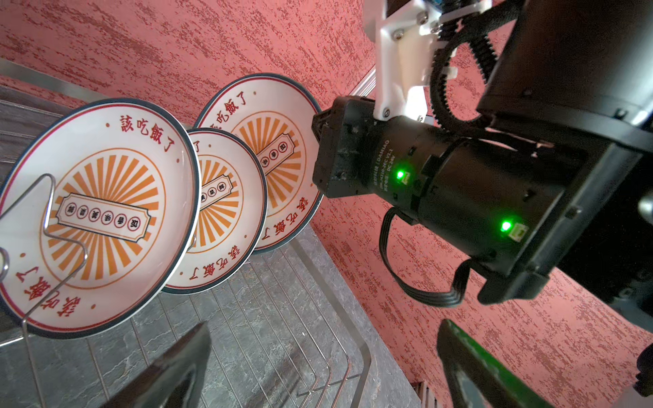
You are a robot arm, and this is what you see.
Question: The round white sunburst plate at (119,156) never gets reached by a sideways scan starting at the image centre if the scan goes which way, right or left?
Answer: right

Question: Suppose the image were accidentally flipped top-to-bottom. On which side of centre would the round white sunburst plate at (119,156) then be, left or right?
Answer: left

